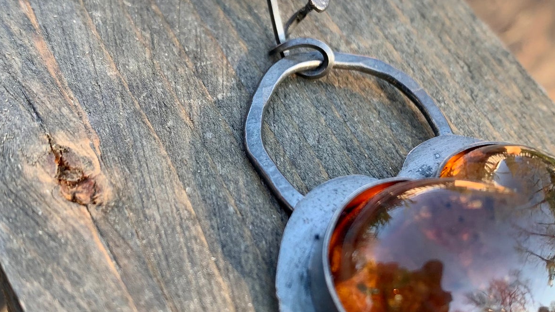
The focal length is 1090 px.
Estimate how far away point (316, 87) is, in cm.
15.5
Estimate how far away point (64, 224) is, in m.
0.132
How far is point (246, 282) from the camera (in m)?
0.132
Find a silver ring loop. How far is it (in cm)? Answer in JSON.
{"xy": [311, 66], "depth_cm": 15.3}
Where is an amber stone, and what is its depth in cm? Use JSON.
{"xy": [477, 271], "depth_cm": 12.3}
